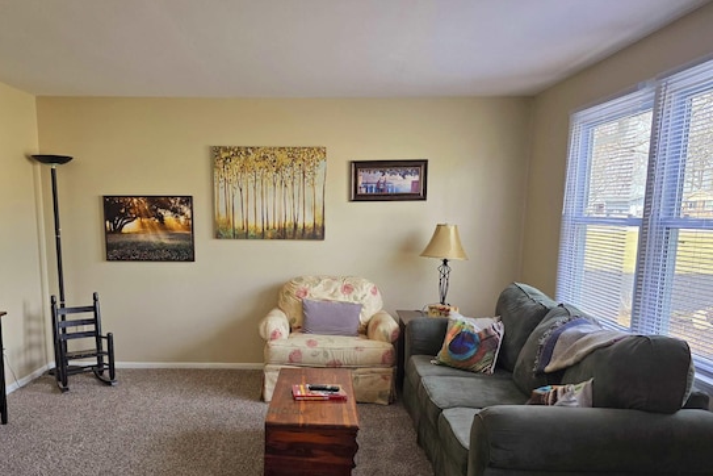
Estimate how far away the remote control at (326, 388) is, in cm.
312.3
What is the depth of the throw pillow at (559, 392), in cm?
236.1
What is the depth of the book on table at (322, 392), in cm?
306.2
